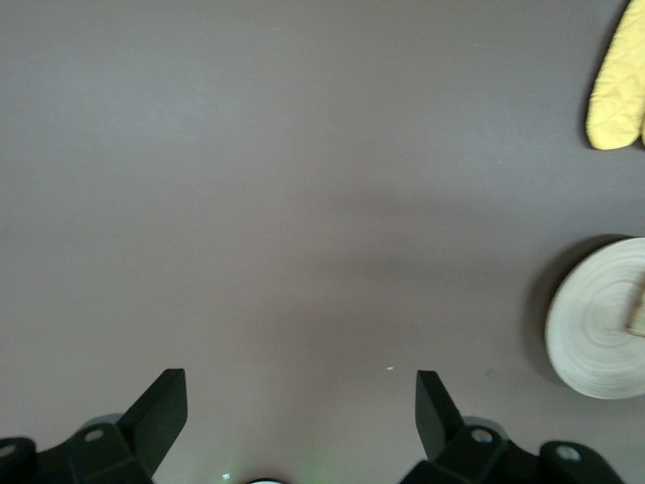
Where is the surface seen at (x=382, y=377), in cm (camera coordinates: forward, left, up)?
(69.7, -10.1, -23.4)

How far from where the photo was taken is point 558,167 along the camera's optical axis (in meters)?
0.638

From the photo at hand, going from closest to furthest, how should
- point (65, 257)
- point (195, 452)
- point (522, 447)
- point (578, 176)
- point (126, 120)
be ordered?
point (126, 120) < point (65, 257) < point (578, 176) < point (195, 452) < point (522, 447)

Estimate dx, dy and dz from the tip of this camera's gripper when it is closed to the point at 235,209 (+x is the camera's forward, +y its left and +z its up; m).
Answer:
(0.438, 0.129, 0.120)

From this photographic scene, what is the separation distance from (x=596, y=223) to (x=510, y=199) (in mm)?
168

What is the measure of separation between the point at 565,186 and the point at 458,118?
0.223m

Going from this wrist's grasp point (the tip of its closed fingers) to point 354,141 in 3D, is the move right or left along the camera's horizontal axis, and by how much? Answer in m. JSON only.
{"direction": "right", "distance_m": 0.054}

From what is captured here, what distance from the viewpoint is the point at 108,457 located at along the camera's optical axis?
0.095 metres

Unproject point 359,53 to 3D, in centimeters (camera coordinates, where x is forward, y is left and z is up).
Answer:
(56.7, -4.9, 28.1)

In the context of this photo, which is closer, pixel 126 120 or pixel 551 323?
pixel 126 120

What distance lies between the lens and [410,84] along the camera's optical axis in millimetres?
585

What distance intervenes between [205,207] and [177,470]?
48.4 cm

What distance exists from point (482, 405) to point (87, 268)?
72.8 centimetres

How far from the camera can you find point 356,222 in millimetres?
625

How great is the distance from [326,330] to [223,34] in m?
0.478

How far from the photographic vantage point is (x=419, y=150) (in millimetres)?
609

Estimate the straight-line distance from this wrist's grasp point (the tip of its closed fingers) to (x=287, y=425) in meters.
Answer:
0.599

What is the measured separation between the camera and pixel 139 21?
1.744ft

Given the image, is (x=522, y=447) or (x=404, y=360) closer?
(x=404, y=360)

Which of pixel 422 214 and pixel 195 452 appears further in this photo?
pixel 195 452

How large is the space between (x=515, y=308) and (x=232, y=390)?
0.519 m

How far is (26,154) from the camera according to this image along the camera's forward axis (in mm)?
557

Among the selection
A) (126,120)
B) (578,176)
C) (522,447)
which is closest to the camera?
(126,120)

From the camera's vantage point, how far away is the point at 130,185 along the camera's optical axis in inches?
22.83

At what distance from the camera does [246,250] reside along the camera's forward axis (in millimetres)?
619

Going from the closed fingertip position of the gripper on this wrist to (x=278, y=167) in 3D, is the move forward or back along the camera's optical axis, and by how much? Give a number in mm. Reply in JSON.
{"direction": "forward", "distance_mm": 429}

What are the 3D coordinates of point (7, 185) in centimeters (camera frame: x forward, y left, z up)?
(56.4, 46.3, 8.9)
